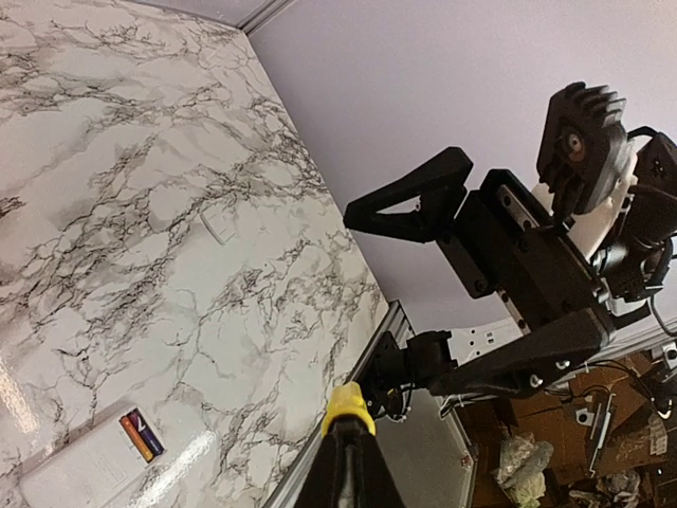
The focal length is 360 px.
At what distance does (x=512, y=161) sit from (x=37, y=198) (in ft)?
2.347

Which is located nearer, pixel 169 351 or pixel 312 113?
pixel 169 351

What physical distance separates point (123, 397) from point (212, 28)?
65.4cm

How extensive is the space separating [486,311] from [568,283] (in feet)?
2.033

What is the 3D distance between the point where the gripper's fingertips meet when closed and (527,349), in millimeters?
85

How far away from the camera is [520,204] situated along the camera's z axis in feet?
0.608

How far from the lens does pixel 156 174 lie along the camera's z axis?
1.213 feet

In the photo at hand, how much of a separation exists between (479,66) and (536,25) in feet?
0.479

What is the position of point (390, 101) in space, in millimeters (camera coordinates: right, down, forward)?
(91, -318, 658)

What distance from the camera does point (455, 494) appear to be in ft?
2.308

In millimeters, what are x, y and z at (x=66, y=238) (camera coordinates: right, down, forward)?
(-253, -21, 257)

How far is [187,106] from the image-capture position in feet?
1.479

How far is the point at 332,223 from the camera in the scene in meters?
0.681

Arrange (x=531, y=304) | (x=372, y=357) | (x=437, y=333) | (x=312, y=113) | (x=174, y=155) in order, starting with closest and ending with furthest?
1. (x=531, y=304)
2. (x=174, y=155)
3. (x=437, y=333)
4. (x=372, y=357)
5. (x=312, y=113)

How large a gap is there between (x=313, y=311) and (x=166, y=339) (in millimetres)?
254

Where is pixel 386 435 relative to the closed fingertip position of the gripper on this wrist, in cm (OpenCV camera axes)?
(7.1, 24.6, 47.2)

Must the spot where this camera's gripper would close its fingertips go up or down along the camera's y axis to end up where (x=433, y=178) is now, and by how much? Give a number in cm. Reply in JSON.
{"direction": "up", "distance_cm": 9.8}

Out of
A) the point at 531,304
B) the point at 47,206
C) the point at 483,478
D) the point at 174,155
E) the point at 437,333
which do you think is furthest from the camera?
the point at 483,478

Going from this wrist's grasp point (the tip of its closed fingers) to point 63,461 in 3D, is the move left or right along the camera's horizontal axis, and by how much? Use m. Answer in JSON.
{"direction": "left", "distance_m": 0.208}

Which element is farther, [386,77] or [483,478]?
[483,478]

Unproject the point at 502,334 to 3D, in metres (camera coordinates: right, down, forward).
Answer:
(0.237, 0.110, 0.495)

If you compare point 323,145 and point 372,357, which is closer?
point 372,357

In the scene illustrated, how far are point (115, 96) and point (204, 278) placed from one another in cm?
25.5

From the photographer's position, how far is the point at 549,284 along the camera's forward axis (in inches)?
6.26

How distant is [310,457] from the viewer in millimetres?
410

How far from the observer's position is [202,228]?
1.337ft

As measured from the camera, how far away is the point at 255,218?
0.499 meters
